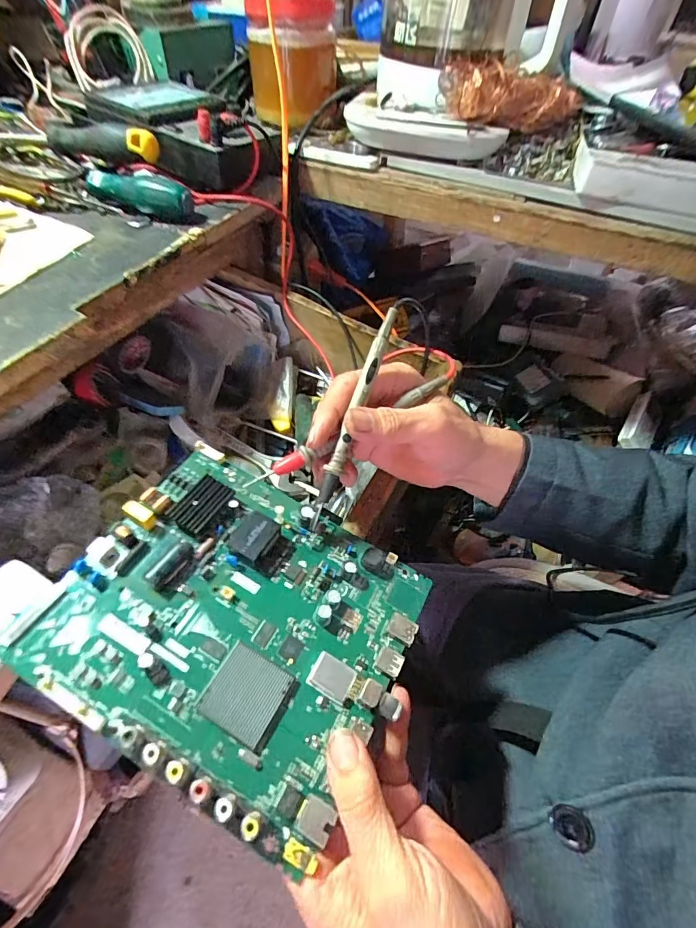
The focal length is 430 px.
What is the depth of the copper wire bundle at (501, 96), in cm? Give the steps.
Edges: (439, 82), (580, 110)
Physical span ≈ 14.4 cm
Apparent span = √((580 - 439)² + (110 - 82)²) = 144 px
Depth = focal length × physical span / apparent span = 430 × 14.4 / 144 = 43.0 cm
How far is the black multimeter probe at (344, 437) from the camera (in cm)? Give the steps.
Edges: (397, 307), (311, 531)
Physical span ≈ 15.0 cm
Apparent span = √((397 - 311)² + (531 - 307)²) = 240 px
Depth = focal length × physical span / apparent span = 430 × 15.0 / 240 = 26.9 cm
